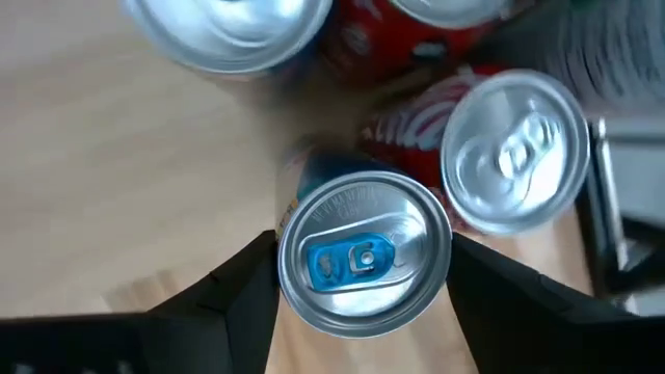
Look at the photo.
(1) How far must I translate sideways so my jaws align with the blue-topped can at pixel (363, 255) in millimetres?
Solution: From here, 4 millimeters to the left.
